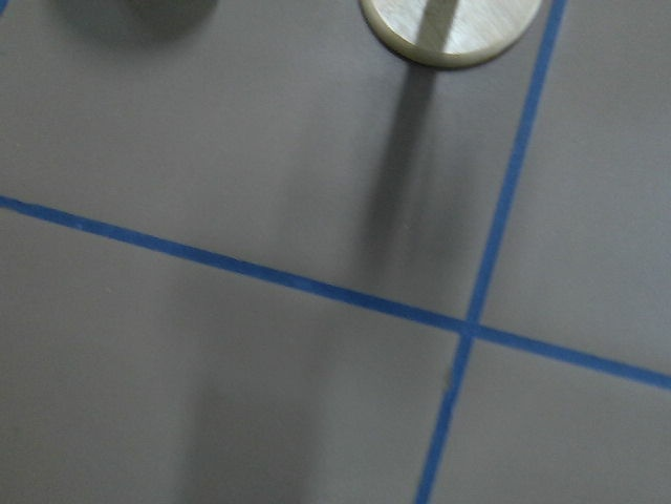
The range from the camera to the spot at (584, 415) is 33 centimetres.
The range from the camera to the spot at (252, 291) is 34 centimetres.
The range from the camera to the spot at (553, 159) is 34 centimetres.
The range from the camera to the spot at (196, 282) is 34 centimetres.
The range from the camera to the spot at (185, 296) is 34 centimetres.
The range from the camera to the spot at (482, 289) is 34 centimetres.
